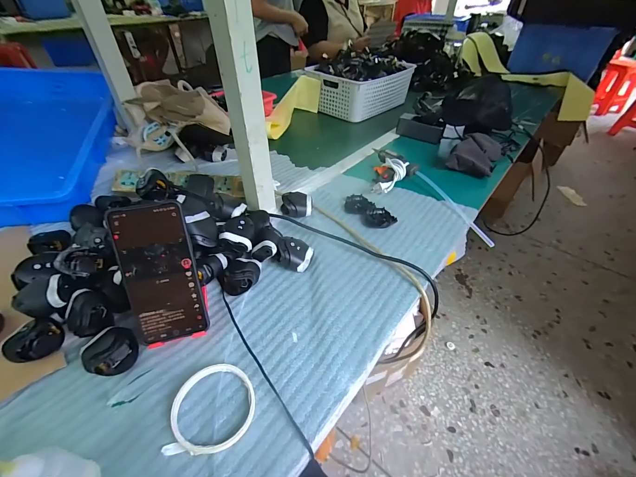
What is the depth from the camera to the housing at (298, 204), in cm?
56.4
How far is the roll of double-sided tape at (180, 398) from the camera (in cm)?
31.6
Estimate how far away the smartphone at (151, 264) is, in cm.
34.0
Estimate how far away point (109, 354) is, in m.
0.32
